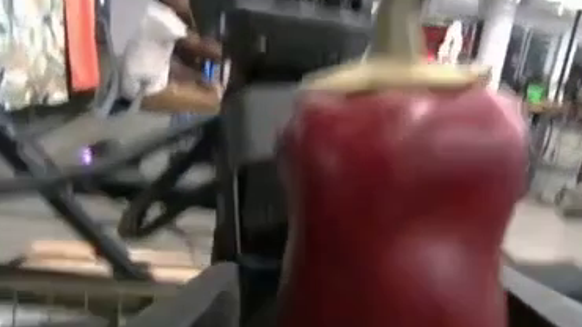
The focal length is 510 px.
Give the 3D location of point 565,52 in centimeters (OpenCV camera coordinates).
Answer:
(241.7, -97.2, 449.1)

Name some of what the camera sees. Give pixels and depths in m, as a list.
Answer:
- dark red pepper [397, 228]: 0.076 m

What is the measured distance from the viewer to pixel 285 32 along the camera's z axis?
0.205 meters

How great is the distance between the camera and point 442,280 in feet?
0.249

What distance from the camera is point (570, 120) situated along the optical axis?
4409 mm

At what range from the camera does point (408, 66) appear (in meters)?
0.086

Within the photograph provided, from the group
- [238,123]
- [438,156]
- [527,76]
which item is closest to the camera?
[438,156]

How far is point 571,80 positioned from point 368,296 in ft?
16.698

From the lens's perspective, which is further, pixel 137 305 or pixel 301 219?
pixel 137 305

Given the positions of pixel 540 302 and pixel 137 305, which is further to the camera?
pixel 137 305

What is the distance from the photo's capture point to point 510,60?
4.710 metres

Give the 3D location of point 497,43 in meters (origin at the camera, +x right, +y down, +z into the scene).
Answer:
(1.913, -1.105, 4.751)

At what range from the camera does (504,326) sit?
8.1 centimetres

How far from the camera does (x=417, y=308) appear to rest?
75 millimetres

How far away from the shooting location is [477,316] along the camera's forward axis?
0.252 ft

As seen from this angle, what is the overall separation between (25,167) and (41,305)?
178 millimetres

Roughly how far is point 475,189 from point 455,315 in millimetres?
19

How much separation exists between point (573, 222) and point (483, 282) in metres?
4.219
